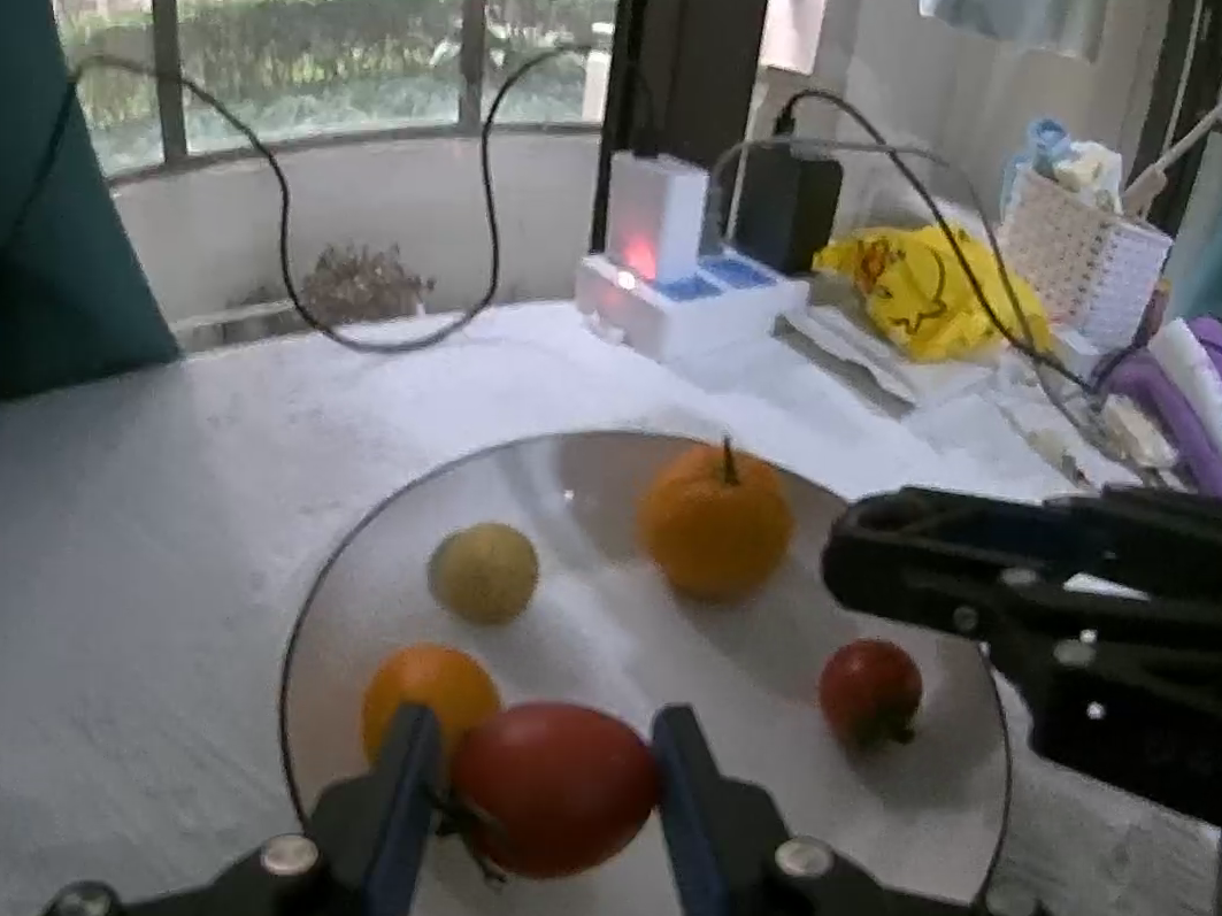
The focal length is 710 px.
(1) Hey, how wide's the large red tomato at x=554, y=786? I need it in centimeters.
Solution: 3.2
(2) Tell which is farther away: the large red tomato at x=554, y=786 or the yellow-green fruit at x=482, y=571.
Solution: yellow-green fruit
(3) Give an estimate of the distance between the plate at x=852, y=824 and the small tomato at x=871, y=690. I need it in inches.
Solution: 1.3
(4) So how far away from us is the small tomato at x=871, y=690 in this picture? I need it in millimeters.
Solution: 152
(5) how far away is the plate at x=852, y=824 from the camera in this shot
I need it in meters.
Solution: 0.149
